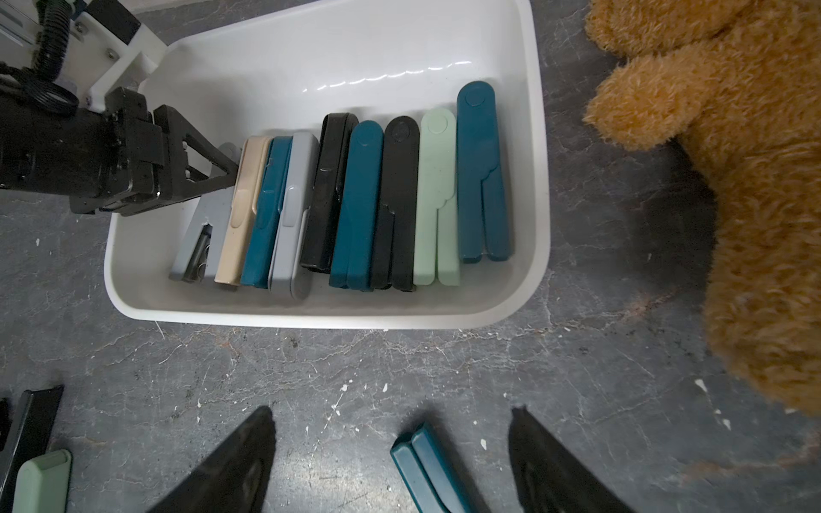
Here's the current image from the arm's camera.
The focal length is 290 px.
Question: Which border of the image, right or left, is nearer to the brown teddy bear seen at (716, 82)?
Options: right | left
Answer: right

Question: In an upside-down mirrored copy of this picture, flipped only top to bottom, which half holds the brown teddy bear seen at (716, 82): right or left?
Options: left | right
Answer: right

